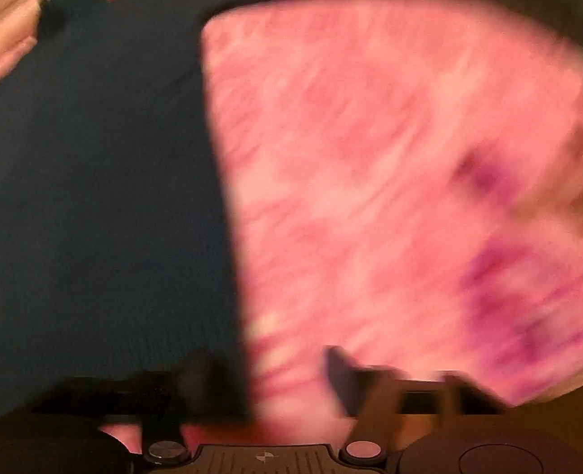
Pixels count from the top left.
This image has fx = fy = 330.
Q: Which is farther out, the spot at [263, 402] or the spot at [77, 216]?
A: the spot at [77, 216]
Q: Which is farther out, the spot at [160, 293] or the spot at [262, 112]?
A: the spot at [262, 112]
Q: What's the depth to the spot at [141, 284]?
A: approximately 19.3 cm
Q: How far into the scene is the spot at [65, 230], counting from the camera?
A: approximately 21.7 cm
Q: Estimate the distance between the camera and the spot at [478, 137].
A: approximately 21.0 cm
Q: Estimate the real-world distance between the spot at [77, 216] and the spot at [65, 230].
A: approximately 1.4 cm
